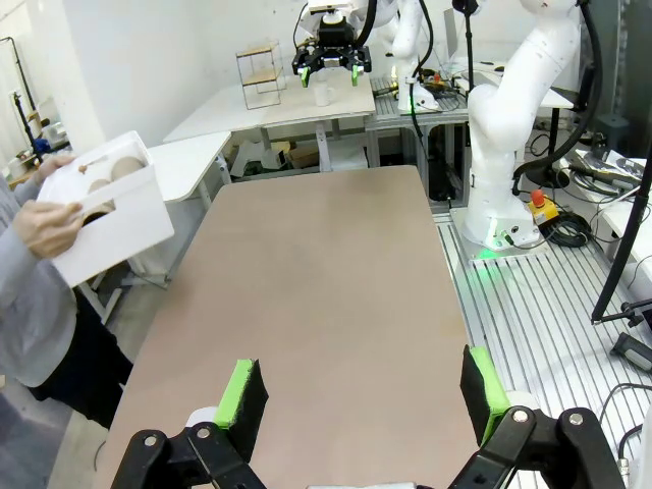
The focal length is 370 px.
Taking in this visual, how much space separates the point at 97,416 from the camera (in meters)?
0.792

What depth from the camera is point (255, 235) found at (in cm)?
88.3

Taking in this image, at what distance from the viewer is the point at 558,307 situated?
74.0 cm

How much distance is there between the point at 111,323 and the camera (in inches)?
78.97

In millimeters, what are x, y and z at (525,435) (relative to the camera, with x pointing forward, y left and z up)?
(77, -51, -47)

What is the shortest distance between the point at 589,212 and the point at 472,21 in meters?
2.784

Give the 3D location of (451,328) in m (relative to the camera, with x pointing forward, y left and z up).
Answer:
(0.589, -0.209, -0.129)

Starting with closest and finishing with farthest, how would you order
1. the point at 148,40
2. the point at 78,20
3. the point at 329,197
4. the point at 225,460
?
the point at 225,460, the point at 329,197, the point at 78,20, the point at 148,40

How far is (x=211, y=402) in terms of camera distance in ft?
1.767

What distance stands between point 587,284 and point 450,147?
1735 mm

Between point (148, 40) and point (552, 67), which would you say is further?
point (148, 40)

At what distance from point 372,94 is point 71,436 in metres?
2.564

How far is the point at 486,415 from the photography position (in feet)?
0.320

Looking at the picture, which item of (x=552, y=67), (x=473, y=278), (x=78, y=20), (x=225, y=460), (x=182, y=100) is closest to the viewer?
(x=225, y=460)

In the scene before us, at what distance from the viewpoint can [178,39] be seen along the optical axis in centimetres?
244.4

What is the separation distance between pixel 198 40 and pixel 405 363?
10.944ft

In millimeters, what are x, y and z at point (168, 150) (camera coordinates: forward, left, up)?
(1534, 724, 463)

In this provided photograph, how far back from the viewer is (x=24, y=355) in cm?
56.4

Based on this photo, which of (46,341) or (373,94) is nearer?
(46,341)

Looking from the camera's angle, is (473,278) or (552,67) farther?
(473,278)

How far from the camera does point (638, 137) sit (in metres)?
2.453

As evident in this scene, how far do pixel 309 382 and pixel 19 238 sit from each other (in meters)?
0.510

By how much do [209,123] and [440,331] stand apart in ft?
6.394
